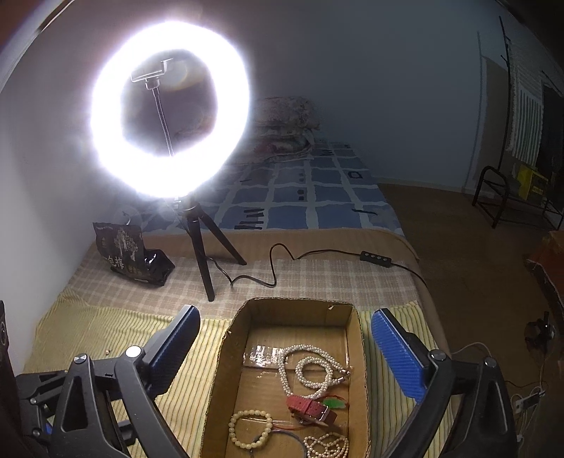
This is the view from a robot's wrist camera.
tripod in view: true
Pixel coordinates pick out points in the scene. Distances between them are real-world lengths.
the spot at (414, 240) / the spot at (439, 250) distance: 6.2 inches
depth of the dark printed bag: 15.3 inches
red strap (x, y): (310, 408)
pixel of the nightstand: not in the image
